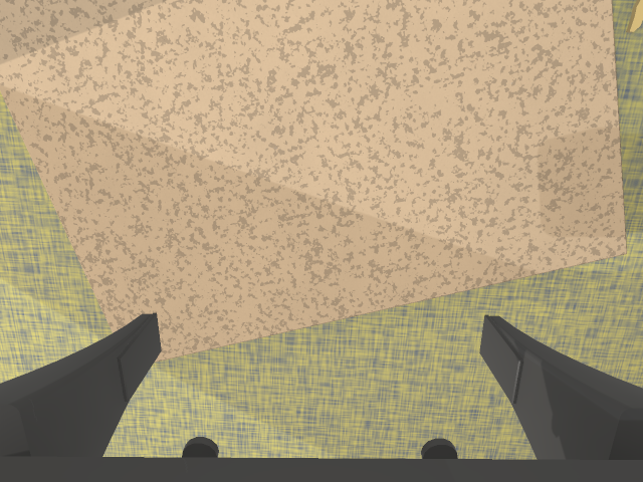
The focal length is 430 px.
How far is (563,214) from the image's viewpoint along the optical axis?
7.71 inches

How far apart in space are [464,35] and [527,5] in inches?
1.04

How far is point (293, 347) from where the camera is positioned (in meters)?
0.26

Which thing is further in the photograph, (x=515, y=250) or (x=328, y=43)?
(x=515, y=250)

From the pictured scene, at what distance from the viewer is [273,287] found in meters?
0.21

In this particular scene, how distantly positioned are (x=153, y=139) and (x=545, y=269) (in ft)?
0.63

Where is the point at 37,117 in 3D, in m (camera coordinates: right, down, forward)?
(-0.125, -0.054, 0.188)

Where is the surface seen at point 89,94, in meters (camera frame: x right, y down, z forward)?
(-0.100, -0.063, 0.185)

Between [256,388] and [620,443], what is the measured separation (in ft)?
0.73

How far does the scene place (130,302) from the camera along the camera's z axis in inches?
8.44

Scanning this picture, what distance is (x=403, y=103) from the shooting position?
7.20 inches

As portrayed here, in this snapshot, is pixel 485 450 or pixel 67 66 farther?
pixel 485 450

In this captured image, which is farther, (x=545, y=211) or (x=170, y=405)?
(x=170, y=405)

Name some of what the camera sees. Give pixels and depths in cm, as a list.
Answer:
- box [315,151]: 19.0 cm

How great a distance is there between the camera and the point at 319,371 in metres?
0.26

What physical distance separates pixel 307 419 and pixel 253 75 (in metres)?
0.20

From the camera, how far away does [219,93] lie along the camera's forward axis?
0.601ft

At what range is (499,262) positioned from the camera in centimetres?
20.4
